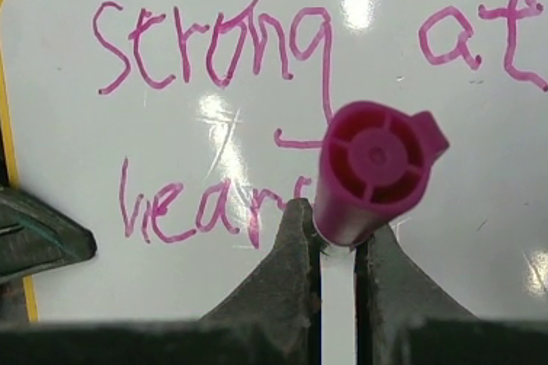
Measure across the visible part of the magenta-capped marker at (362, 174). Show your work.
Actual size: about 1.3 cm
Endpoints: (321, 167), (427, 186)
Apparent size = sqrt((427 - 321)^2 + (186 - 167)^2) = 108 px
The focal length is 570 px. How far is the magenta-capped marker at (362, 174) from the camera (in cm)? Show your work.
Distance from the camera = focal length * actual size / apparent size = 570 * 1.3 / 108 = 6.9 cm
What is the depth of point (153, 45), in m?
0.236
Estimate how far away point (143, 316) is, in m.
0.265
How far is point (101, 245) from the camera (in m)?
0.269
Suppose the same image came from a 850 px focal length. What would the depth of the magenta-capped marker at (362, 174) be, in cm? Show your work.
Distance from the camera = focal length * actual size / apparent size = 850 * 1.3 / 108 = 10.2 cm
